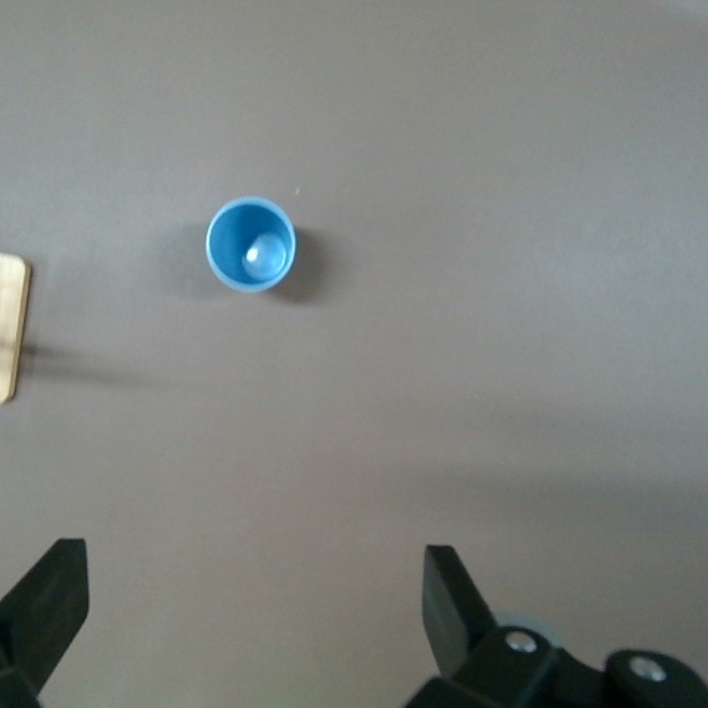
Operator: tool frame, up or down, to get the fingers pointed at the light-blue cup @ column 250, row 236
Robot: It's up in the gripper's frame.
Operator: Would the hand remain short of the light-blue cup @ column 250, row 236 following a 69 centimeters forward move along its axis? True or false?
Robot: False
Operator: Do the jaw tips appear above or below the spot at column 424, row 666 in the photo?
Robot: In the photo, the jaw tips are above the spot at column 424, row 666.
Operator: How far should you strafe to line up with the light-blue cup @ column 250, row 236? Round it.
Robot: 3 centimeters left, more or less.
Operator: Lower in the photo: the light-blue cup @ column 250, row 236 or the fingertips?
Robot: In the photo, the fingertips appear lower than the light-blue cup @ column 250, row 236.
